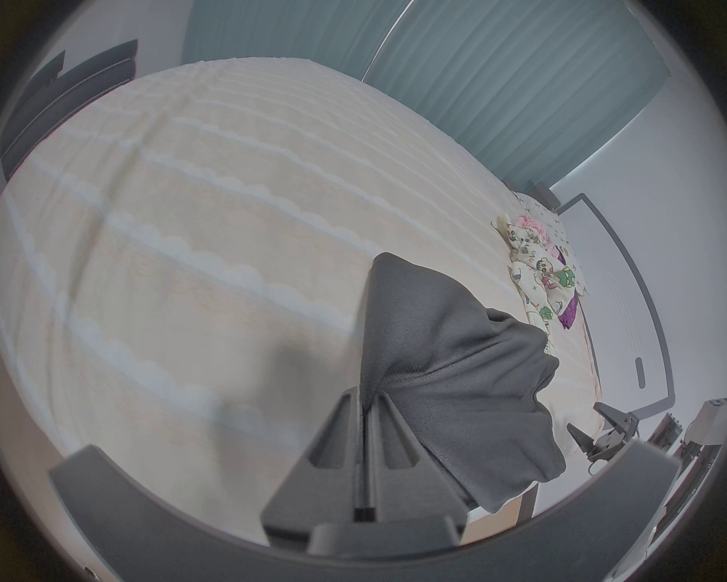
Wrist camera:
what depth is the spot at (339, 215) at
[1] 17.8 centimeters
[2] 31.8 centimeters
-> 1
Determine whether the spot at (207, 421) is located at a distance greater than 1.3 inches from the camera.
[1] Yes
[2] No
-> 1
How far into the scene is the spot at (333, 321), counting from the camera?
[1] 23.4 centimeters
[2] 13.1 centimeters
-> 2
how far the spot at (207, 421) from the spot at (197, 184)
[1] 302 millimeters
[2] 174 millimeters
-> 2
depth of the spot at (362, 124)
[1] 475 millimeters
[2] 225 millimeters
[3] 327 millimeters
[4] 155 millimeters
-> 3
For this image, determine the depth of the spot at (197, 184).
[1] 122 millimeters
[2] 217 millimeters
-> 1
